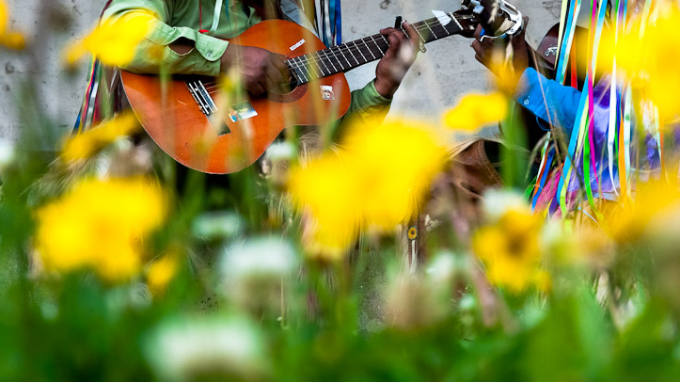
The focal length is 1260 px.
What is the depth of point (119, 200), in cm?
157.7
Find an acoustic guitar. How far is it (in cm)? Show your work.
Pixel: (250, 118)
Edges: (149, 132), (476, 19)
Span in the image = √((476 − 149)² + (132 − 19)²) = 346 px
Real span ≈ 86.5 cm
Distance from the camera = focal length × real span / span in the image = 1260 × 86.5 / 346 = 315.0 cm
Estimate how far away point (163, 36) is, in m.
3.080
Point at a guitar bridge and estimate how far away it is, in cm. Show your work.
Pixel: (206, 103)
Edges: (191, 80), (225, 134)
Span in the image = √((225 − 191)² + (134 − 80)²) = 64 px
Real span ≈ 15.9 cm
Distance from the camera = focal length × real span / span in the image = 1260 × 15.9 / 64 = 313.0 cm
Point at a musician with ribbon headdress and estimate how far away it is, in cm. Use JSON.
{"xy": [616, 1], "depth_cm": 304.5}
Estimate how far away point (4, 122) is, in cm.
399.4
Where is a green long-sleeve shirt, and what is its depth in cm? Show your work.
Pixel: (204, 37)
Edges: (108, 6), (390, 102)
Span in the image = √((390 − 108)² + (102 − 6)²) = 298 px
Real span ≈ 75.0 cm
Distance from the camera = focal length × real span / span in the image = 1260 × 75.0 / 298 = 317.1 cm
